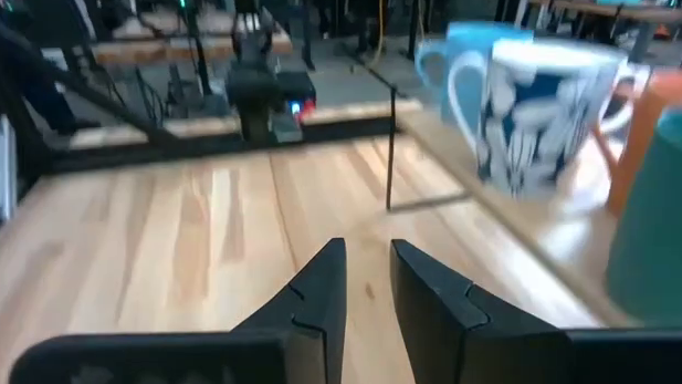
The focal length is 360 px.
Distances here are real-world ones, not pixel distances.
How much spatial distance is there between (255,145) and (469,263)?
433mm

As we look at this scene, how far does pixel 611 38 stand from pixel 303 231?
3339 mm

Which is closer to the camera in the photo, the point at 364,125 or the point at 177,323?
the point at 177,323

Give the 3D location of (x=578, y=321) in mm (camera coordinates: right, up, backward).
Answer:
(251, -136, -376)

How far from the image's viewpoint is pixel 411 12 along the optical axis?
4.325m

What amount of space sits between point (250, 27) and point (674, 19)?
3095 mm

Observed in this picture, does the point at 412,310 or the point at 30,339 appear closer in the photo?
the point at 412,310

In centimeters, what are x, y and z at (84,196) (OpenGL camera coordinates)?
(-40.6, -0.7, -56.7)

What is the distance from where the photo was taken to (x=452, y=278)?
79 millimetres

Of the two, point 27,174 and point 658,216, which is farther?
point 27,174

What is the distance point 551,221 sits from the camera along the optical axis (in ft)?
0.913

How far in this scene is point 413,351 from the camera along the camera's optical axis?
86mm

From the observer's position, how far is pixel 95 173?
0.629m

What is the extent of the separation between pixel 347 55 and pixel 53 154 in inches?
166.53

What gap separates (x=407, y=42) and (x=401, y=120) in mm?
4476

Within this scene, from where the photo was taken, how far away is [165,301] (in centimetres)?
39.6

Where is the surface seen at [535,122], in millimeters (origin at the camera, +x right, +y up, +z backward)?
(147, 53, -270)

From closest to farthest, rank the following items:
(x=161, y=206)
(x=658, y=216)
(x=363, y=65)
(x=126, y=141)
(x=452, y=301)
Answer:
(x=452, y=301) → (x=658, y=216) → (x=161, y=206) → (x=126, y=141) → (x=363, y=65)

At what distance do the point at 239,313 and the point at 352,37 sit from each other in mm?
4415

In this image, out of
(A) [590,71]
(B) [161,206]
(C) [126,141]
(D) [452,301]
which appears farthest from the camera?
(C) [126,141]

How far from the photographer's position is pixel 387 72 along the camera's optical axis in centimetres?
414.4

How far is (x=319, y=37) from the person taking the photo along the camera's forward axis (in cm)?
436.0

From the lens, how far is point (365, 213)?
0.537 m
